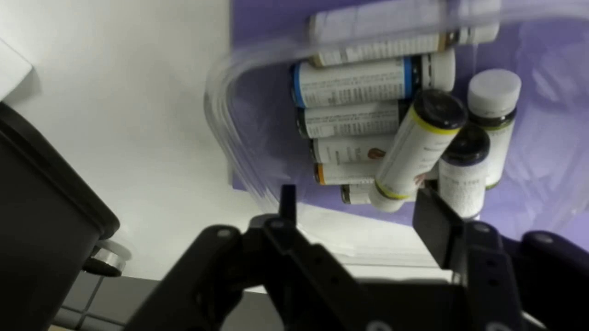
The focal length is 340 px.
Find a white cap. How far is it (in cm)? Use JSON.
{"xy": [495, 84], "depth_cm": 16.4}
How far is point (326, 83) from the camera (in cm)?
16.5
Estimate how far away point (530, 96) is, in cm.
17.9
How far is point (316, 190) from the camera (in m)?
0.284
